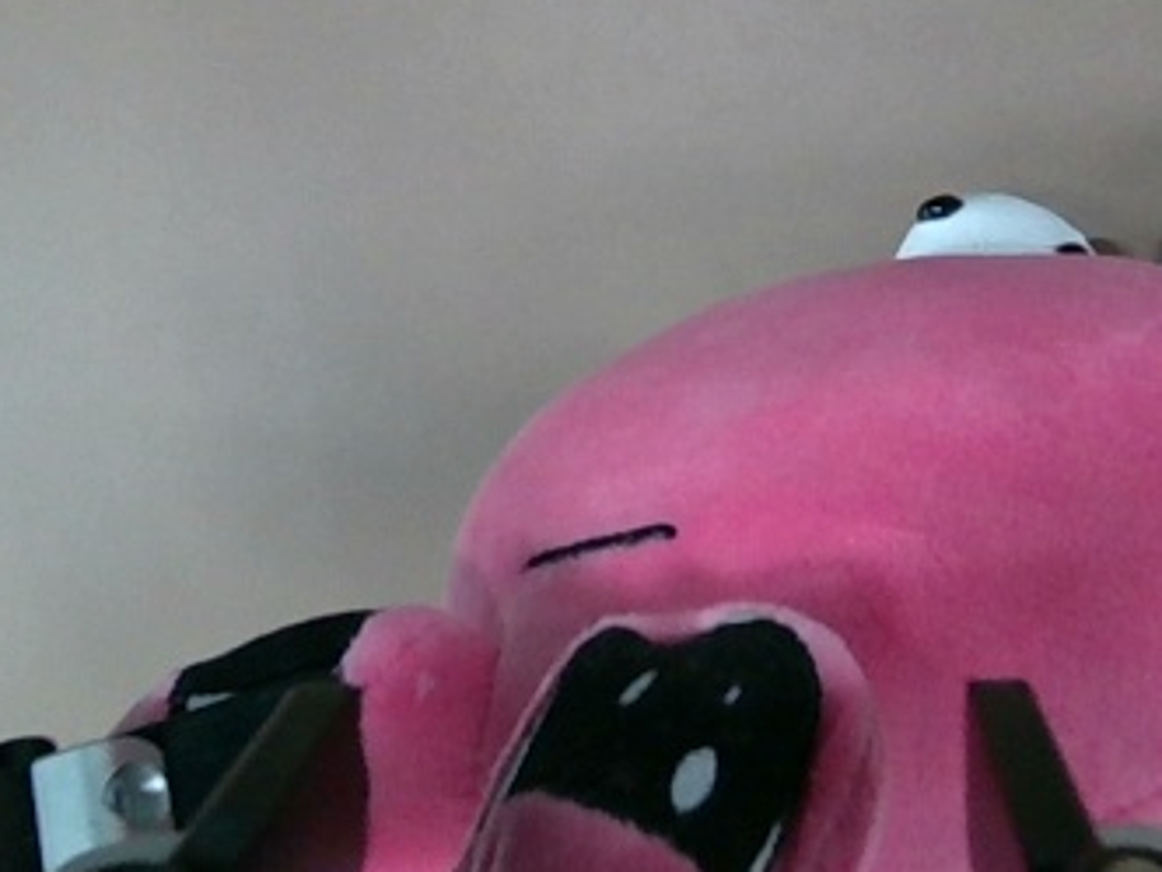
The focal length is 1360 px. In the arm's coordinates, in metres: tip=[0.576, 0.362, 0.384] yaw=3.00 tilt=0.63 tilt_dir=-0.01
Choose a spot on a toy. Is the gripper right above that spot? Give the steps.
Toy: pixel (869, 492)
Going straight down, the gripper lands at: (661, 730)
Error right in the picture ≈ 0.009 m
Error up in the picture ≈ 0.021 m
Picture right, in the arm's axes = (cos(yaw), sin(yaw)) = (cos(3.00), sin(3.00)) = (-0.990, 0.141)
Picture up, in the arm's axes = (-sin(yaw), cos(yaw)) = (-0.141, -0.990)
Move = error right × picture right + error up × picture up = 0.009 × (-0.990, 0.141) + 0.021 × (-0.141, -0.990) = (-0.012, -0.020) m
Target = tip + move = (0.576, 0.362) + (-0.012, -0.020) = (0.564, 0.342) m
Distance to move = √((-0.012)² + (-0.020)²) = 0.023 m
Lined up (within 0.02 m)? 0.023 ≥ 0.02, so no
